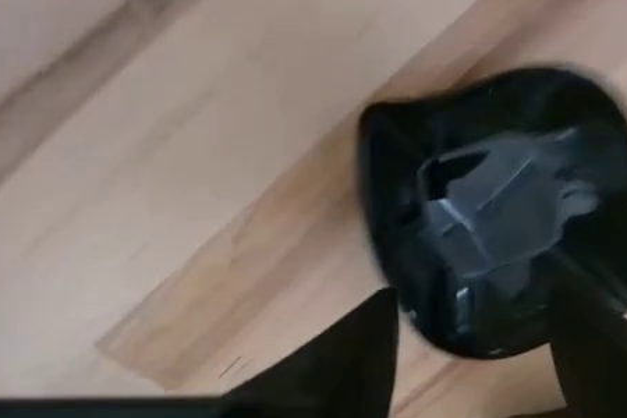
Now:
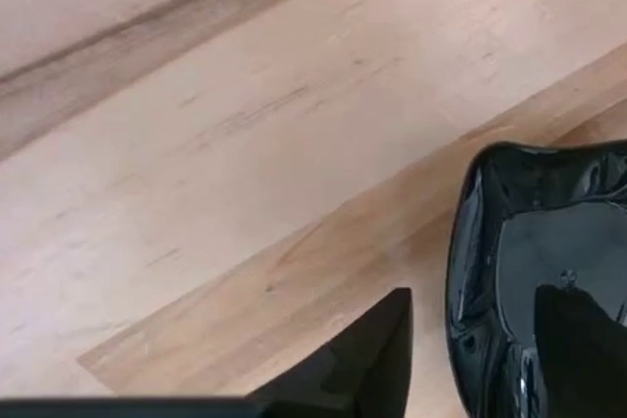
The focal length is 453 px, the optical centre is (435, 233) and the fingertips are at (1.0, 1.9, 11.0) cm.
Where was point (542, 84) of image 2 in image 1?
[426, 39]
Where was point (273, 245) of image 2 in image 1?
[225, 226]
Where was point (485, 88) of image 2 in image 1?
[375, 54]
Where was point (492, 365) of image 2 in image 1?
[432, 286]
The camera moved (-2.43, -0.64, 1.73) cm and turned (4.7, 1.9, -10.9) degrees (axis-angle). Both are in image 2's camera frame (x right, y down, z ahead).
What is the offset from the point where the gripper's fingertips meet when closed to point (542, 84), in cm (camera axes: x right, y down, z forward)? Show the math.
Match in image 1: (426, 39)
Lens distortion: small
With the camera's turn undone = (426, 39) rotated by (-4.7, -1.9, 10.9) degrees = (444, 82)
Shift in x = 444 - 542 = -98 px
Pixels from centre = 444 - 435 = 9 px
Depth = (focal length * move right - pixels from centre * move ahead) / shift = (453 * (-2.43) - 9 * 1.73) / (-98) = (-1100.79 - 15.57) / (-98) = -1116.36 / (-98) = 11.4 cm
Right of the camera = (x - centre x) * depth / focal length = (542 - 435) * 11.4 / 453 = 2.7 cm
Down from the camera = (y - centre y) * depth / focal length = (84 - 233) * 11.4 / 453 = -3.7 cm
Offset = (right, down, depth) - fingertips = (2.7, -3.7, 11.4) - (1.0, 1.9, 11.0) = (1.7, -5.6, 0.4) cm
Between the fingers? no
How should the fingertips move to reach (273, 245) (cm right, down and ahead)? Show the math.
Match in image 1: (225, 226)
Lens distortion: small
With the camera's turn undone = (225, 226) rotated by (-4.7, -1.9, 10.9) degrees = (209, 222)
Shift in x = 209 - 273 = -64 px
Pixels from centre = 209 - 435 = -226 px
Depth = (focal length * move right - pixels from centre * move ahead) / shift = (453 * (-2.43) - (-226) * 1.73) / (-64) = (-1100.79 - (-390.98)) / (-64) = -709.81 / (-64) = 11.1 cm
Right of the camera = (x - centre x) * depth / focal length = (273 - 435) * 11.1 / 453 = -4.0 cm
Down from the camera = (y - centre y) * depth / focal length = (245 - 233) * 11.1 / 453 = 0.3 cm
Offset = (right, down, depth) - fingertips = (-4.0, 0.3, 11.1) - (1.0, 1.9, 11.0) = (-5.0, -1.6, 0.1) cm
Between the fingers? maybe
